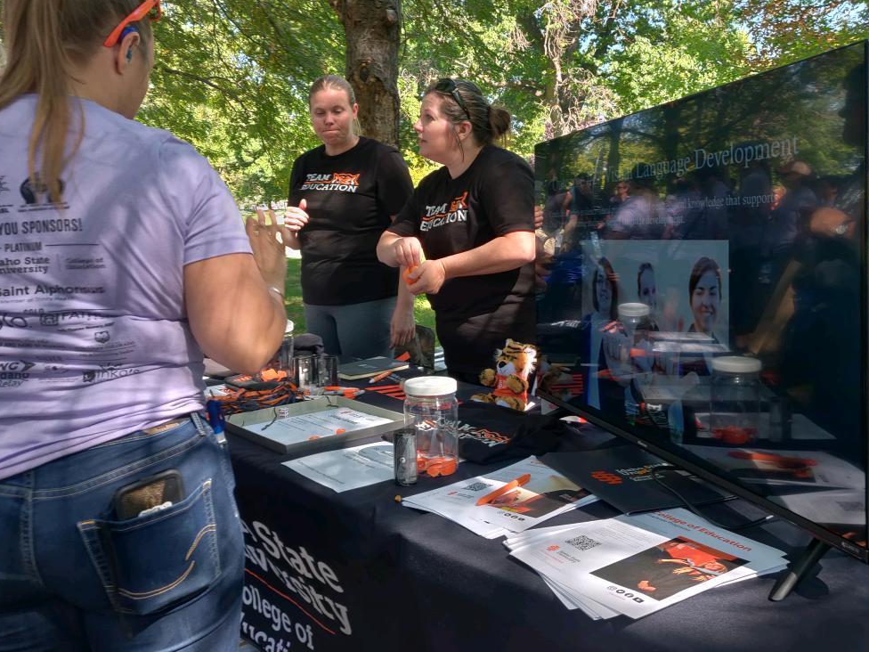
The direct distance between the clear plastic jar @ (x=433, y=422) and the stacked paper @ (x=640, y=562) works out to four hundred twenty-eight millimetres.
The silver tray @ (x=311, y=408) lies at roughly one thousand seven hundred six millimetres from the camera.
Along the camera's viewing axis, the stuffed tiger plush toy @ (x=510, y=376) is one thousand seven hundred five millimetres out.
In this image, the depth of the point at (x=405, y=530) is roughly one thousand one hundred sixty-four millimetres.
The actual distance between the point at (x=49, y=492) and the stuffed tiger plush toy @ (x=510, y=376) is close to nine hundred twenty-eight millimetres.
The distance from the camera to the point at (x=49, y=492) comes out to nine hundred forty-one millimetres.
